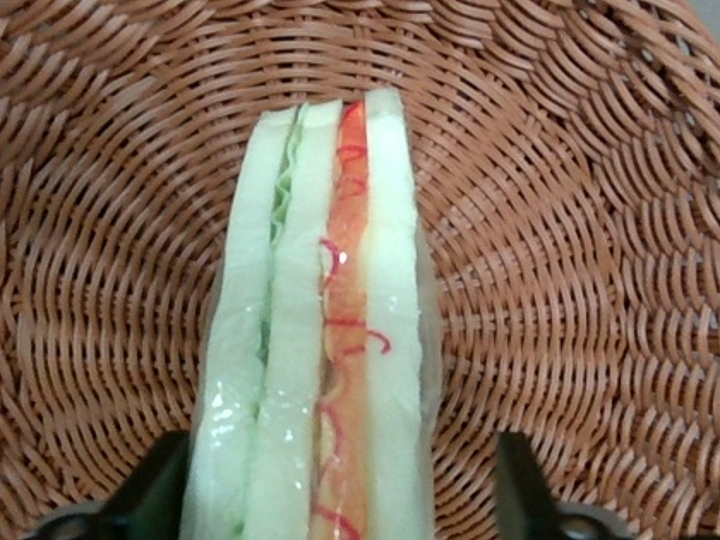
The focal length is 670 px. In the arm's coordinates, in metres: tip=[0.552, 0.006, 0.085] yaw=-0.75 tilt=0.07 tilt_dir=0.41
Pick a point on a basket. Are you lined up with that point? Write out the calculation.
Basket: at (54, 108)
Going straight down, the gripper lands at: (349, 454)
Offset right in the image ~ -0.097 m
Offset up in the image ~ 0.091 m
Image right, in the arm's axes = (cos(yaw), sin(yaw)) = (cos(-0.75), sin(-0.75)) = (0.732, -0.682)
Image up, in the arm's axes = (-sin(yaw), cos(yaw)) = (0.682, 0.732)
Move = offset right * image right + offset up * image up = -0.097 * (0.732, -0.682) + 0.091 * (0.682, 0.732) = (-0.009, 0.133) m
Target = tip + move = (0.552, 0.006) + (-0.009, 0.133) = (0.543, 0.139) m
Length of the move = sqrt((-0.009)**2 + 0.133**2) = 0.133 m
Lined up (within 0.02 m)? 0.133 >= 0.02, so no
